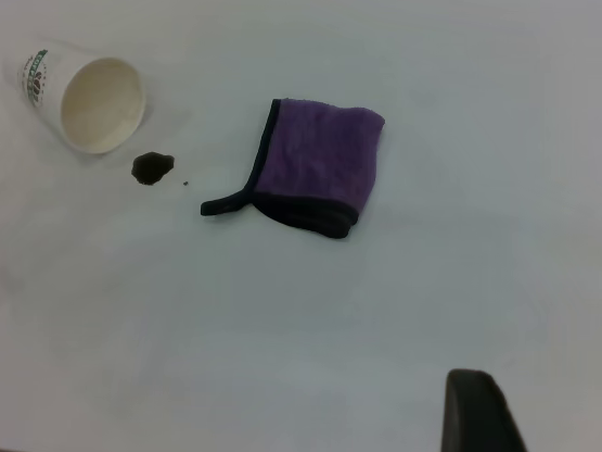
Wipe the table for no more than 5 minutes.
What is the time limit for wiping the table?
5 minutes
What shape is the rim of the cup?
The rim of the cup is round.
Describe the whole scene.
A white paper cup lies on its side on a pale surface, with a small dark spill near its mouth. A purple cloth with black edges lies nearby. A dark part, likely of the gripper, shows at the bottom right.
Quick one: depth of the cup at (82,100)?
60.4 centimeters.
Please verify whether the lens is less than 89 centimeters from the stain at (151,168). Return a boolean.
True
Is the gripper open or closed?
Can't tell from this view
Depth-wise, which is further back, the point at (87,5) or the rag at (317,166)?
The point at (87,5).
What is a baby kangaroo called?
A joey
